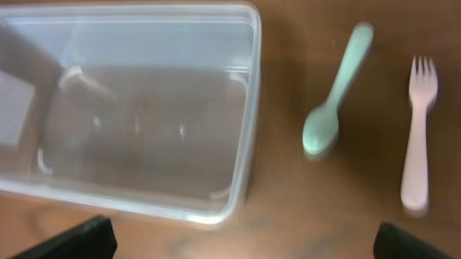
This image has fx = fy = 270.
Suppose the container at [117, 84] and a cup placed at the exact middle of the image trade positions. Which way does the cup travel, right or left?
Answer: left
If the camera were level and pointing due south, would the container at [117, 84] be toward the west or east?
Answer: east
